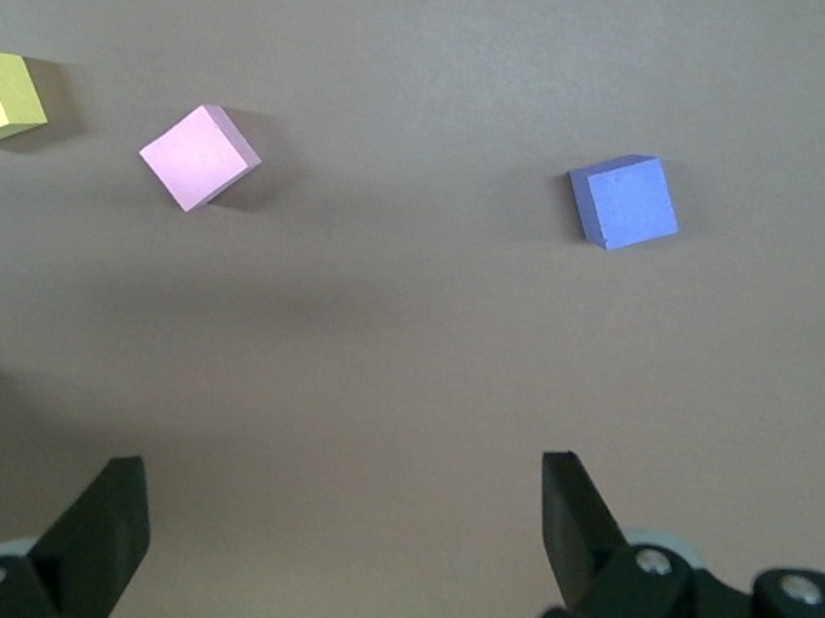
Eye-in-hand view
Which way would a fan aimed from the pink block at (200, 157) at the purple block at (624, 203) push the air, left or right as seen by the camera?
Right
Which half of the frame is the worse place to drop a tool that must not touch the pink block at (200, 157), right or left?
Left
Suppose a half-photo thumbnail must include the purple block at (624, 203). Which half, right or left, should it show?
Right
